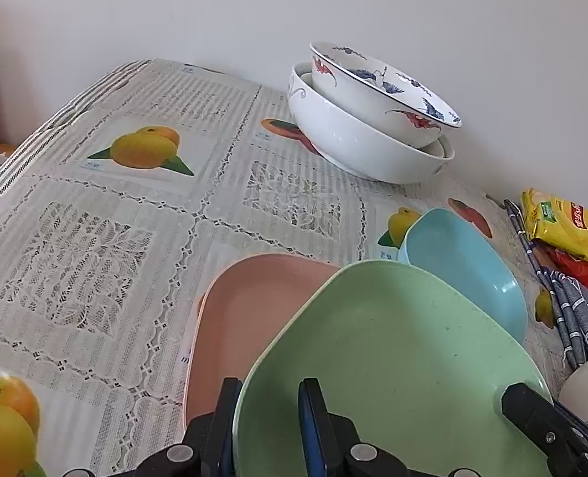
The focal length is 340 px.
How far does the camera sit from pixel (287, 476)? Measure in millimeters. about 95 millimeters
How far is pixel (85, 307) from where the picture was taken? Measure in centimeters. about 15.5 centimeters
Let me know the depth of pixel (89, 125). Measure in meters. about 0.260 meters
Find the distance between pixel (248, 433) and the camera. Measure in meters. about 0.090 meters
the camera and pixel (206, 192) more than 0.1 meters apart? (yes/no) yes
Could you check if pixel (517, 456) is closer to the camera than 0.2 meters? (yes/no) yes
